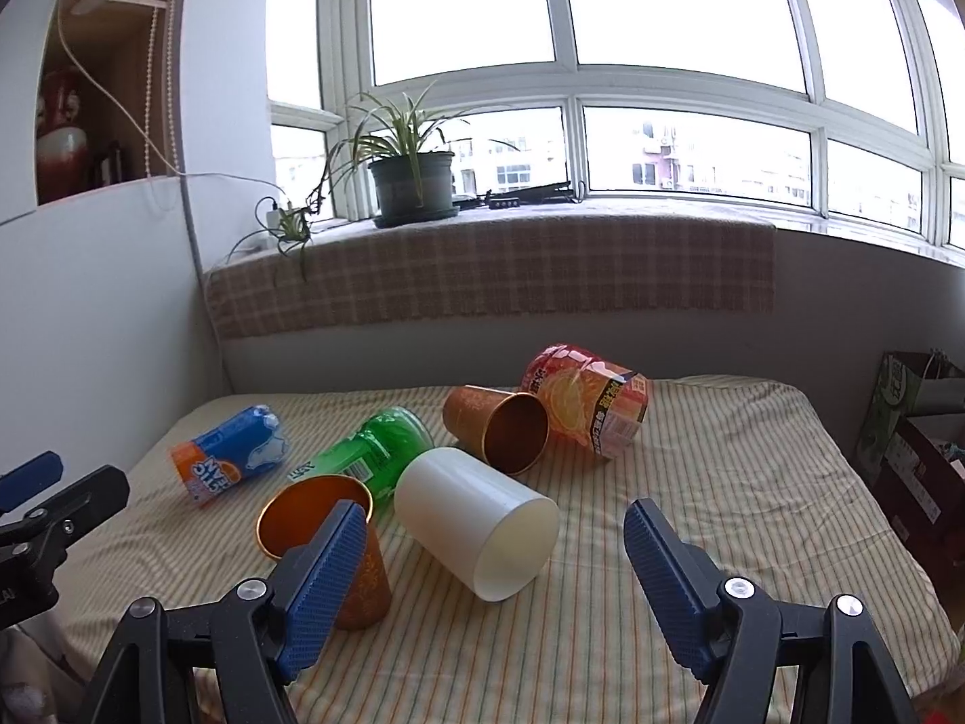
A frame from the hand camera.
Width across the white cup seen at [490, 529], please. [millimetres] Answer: 65 millimetres
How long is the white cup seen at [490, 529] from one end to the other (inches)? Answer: 4.3 inches
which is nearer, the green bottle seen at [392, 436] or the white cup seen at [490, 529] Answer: The white cup
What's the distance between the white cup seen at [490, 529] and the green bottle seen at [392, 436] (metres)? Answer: 0.142 metres
